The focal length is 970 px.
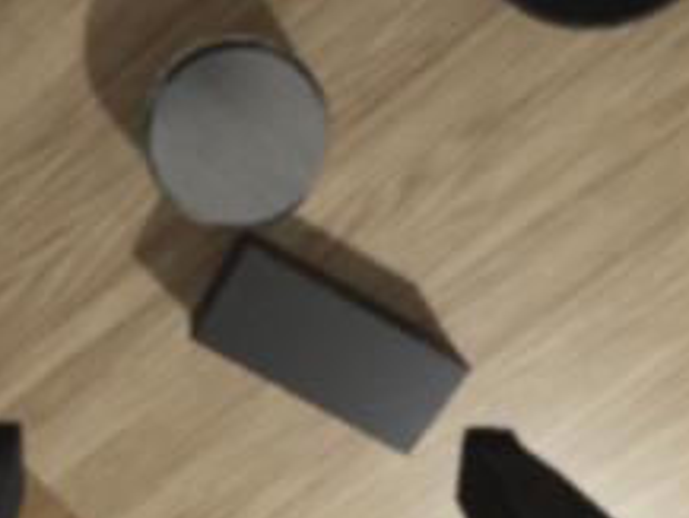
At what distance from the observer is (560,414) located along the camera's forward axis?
0.53 meters

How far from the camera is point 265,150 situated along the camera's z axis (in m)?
0.43

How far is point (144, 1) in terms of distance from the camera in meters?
0.44

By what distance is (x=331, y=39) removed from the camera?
45.8cm

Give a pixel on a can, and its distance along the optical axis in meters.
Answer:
[236, 131], 0.427 meters

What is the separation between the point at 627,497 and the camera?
0.55 metres

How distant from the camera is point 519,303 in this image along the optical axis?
1.672ft

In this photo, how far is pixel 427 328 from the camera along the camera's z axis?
0.51 m

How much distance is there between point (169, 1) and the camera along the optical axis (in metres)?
0.44

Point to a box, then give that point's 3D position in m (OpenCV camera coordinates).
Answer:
(325, 341), at (-0.009, 0.039, 0.461)
